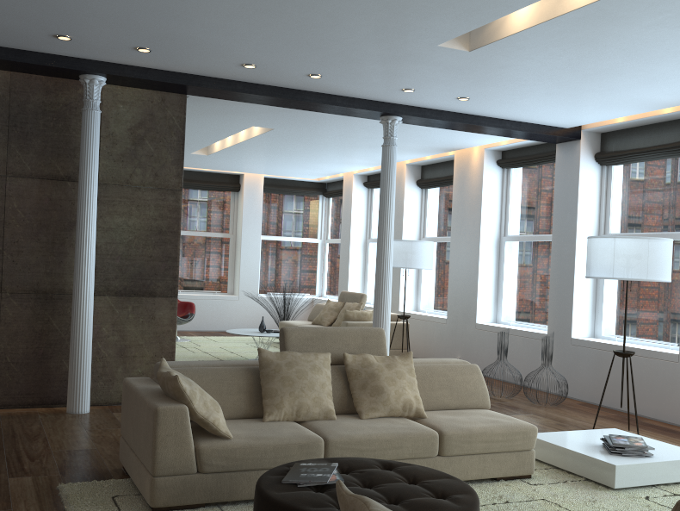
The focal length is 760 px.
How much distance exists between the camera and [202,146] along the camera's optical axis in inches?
435

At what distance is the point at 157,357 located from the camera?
7.04 m

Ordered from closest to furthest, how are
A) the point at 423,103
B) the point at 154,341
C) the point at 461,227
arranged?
the point at 154,341, the point at 423,103, the point at 461,227

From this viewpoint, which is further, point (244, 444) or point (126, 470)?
point (126, 470)

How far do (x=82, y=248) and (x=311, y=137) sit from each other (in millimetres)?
4162

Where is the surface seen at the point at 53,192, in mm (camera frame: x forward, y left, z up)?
(6635, 2515, 552)

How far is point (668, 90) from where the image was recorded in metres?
6.68

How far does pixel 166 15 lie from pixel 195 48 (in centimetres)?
78

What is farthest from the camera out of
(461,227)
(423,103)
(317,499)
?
(461,227)

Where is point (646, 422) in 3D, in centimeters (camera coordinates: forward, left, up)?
(740, -294, -160)

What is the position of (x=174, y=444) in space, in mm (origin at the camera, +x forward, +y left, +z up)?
(4037, 885, -1007)

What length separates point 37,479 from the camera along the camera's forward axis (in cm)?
454

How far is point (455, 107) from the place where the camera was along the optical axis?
769 cm

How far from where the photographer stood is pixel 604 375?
321 inches

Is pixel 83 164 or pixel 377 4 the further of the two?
pixel 83 164

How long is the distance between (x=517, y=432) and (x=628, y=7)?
272 centimetres

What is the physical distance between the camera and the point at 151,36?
5.62 meters

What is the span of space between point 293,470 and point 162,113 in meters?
4.35

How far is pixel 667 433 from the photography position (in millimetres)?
6914

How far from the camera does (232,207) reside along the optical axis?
48.5ft

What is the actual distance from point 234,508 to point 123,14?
3.28 meters

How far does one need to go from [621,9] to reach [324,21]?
73.3 inches

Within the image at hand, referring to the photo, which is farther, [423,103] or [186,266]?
[186,266]
